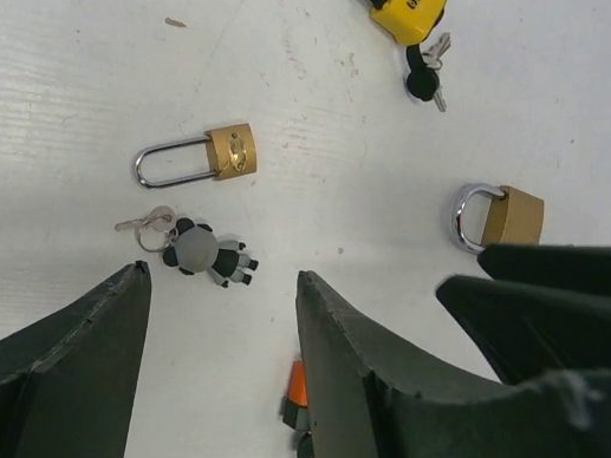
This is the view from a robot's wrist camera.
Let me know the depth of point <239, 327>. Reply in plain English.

The z-distance from the camera to point <239, 327> is 327 mm.

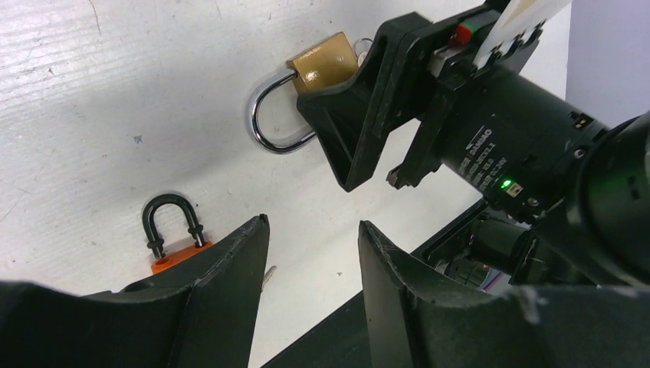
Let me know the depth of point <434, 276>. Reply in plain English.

The z-distance from the camera to point <434, 276> is 84 mm.

